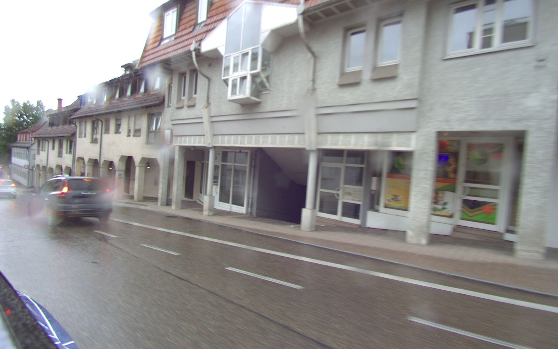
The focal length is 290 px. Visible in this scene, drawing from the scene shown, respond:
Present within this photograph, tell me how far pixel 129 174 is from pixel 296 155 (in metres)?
20.7

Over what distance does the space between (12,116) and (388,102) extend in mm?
78662

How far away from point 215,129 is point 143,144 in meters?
9.18

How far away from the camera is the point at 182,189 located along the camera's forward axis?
15.8 meters

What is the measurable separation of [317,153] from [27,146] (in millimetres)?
51382

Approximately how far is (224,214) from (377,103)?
8552 mm

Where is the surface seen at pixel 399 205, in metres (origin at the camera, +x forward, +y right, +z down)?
(9.63, 4.14, 1.02)

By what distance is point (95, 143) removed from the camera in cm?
2594

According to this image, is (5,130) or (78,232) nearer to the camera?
(78,232)

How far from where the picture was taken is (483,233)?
26.3 ft

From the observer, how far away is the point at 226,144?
12.3 meters

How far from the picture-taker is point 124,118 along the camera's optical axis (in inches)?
855

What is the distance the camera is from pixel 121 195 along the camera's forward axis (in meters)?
9.78

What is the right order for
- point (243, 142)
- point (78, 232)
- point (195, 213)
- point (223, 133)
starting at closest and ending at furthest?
1. point (78, 232)
2. point (243, 142)
3. point (223, 133)
4. point (195, 213)

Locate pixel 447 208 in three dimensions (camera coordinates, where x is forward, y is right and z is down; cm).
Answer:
(871, 521, 103)

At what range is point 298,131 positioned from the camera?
389 inches

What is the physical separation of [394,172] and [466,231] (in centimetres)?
267

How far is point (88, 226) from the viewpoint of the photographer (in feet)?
31.3

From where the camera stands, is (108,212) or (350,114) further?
(108,212)

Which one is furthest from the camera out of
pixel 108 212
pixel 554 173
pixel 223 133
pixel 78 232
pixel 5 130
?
pixel 5 130

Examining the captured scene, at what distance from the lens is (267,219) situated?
12.2m

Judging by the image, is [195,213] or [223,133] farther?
[195,213]

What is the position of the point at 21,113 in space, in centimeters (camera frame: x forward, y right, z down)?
(5991, -5242, -1211)
